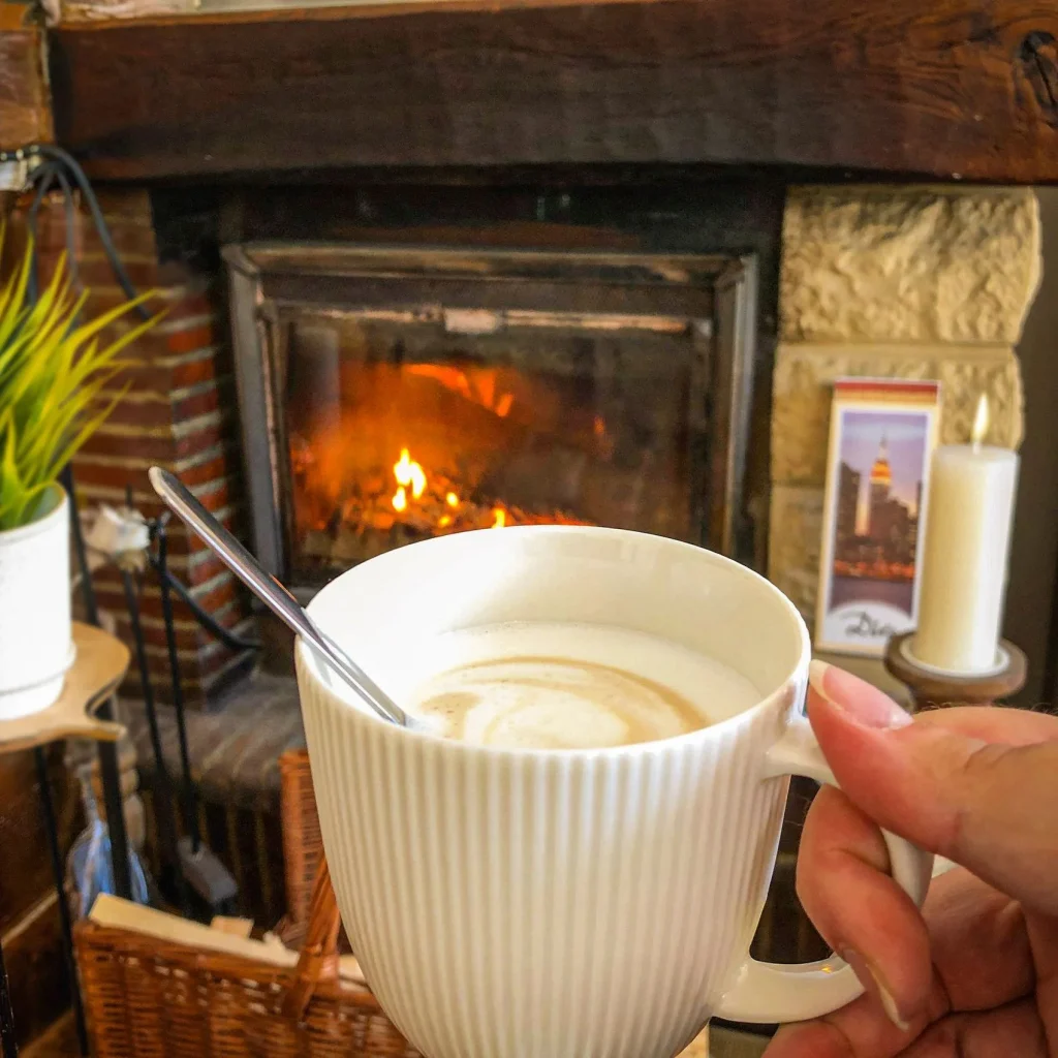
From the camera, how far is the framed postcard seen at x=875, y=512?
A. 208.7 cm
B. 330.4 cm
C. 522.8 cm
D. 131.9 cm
D
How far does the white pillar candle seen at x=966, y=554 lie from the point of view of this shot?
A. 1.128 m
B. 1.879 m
A
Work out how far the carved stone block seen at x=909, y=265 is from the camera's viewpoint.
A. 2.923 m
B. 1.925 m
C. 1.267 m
C
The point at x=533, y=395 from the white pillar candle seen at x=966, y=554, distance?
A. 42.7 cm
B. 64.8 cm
A
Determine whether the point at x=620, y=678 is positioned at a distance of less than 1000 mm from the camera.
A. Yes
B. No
A
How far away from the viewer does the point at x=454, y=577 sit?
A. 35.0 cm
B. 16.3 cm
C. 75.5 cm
C
